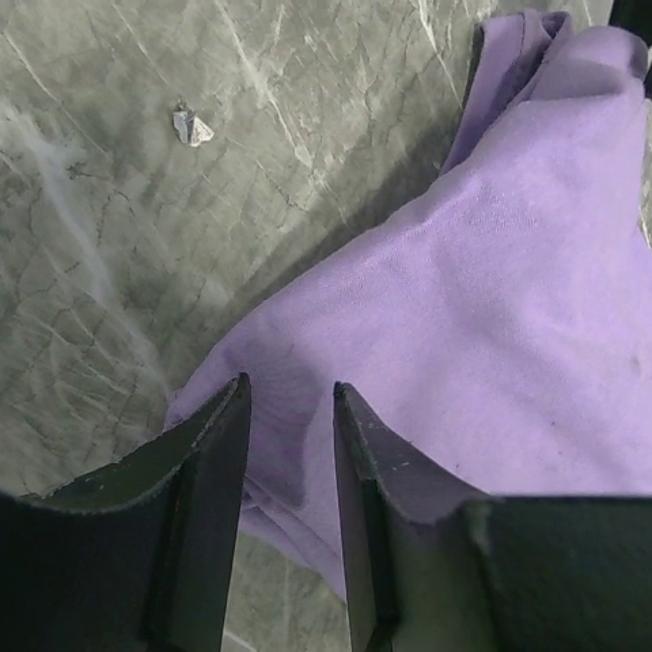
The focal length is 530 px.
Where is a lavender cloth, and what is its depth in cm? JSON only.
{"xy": [508, 319], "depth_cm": 18.2}
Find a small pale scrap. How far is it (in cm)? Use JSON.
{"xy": [194, 132], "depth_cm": 15.2}
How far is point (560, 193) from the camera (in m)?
0.18
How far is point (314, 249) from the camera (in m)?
0.18
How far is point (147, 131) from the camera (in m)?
0.14
